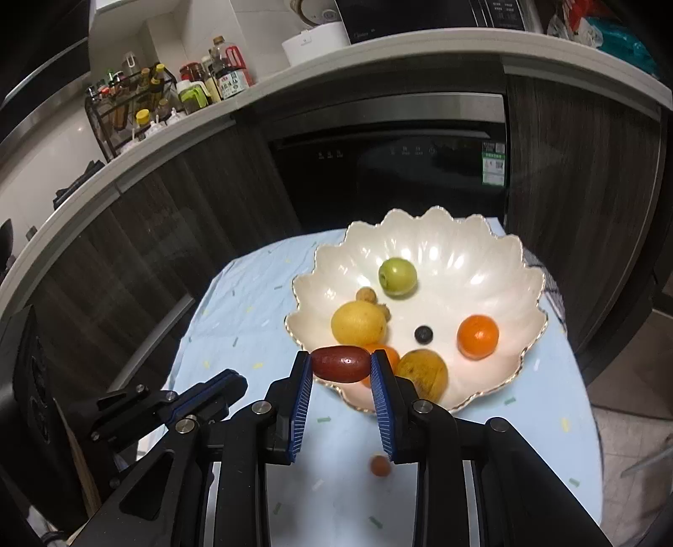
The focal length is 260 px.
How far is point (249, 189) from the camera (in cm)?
66.5
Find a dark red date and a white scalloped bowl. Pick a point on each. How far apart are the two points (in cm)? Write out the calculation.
Dark red date: at (337, 363), depth ≈ 11.5 cm
White scalloped bowl: at (470, 270), depth ≈ 30.8 cm
Gap across the image ≈ 18.2 cm
Depth gap = 30.8 − 11.5 = 19.3 cm
Distance = √(gap across the image² + depth gap²) = √(18.2² + 19.3²) = 26.5 cm
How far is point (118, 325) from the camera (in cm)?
43.7
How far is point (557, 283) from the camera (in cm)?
43.0
